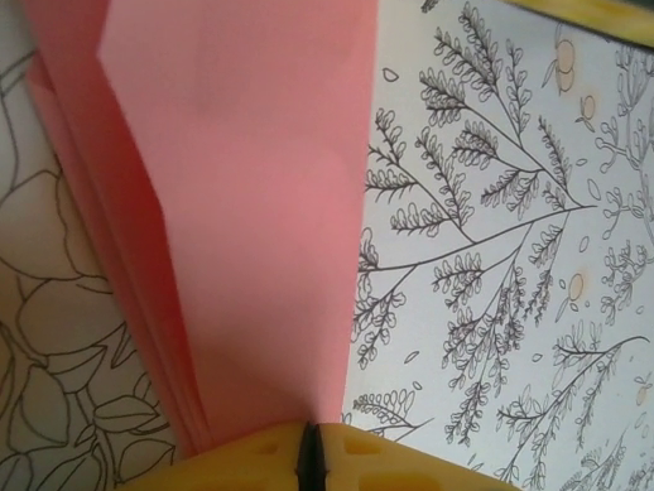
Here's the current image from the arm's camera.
Of pixel (x=27, y=376) and pixel (x=544, y=417), the more distant from the viewpoint is pixel (x=544, y=417).
Of pixel (x=397, y=11) and pixel (x=181, y=256), the more distant from the viewpoint is pixel (x=397, y=11).
Of pixel (x=557, y=482) and pixel (x=184, y=275), the more distant from the viewpoint is pixel (x=557, y=482).
The distance from the camera to pixel (x=328, y=143) comes out to 0.086 m.
Measured point to point, pixel (x=328, y=143) and pixel (x=184, y=275) are 0.034 m apart.
